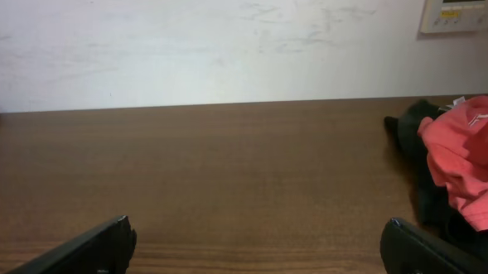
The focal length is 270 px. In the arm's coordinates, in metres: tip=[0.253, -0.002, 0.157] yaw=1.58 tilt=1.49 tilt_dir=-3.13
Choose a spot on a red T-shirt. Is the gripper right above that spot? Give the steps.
Red T-shirt: pixel (480, 152)
Where the gripper would land: below the picture
Offset right in the picture ~ 0.269 m
Offset up in the picture ~ 0.213 m
Picture right, in the arm's axes = (cos(yaw), sin(yaw)) = (cos(1.58), sin(1.58)) = (-0.009, 1.000)
Picture up, in the arm's axes = (-sin(yaw), cos(yaw)) = (-1.000, -0.009)
Move = offset right * picture right + offset up * picture up = 0.269 * (-0.009, 1.000) + 0.213 * (-1.000, -0.009) = (-0.215, 0.267) m
Goal = tip + move = (0.253, -0.002) + (-0.215, 0.267) = (0.038, 0.265) m
Length of the move = sqrt((-0.215)**2 + 0.267**2) = 0.343 m
Lined up (within 0.02 m)? 0.343 >= 0.02, so no
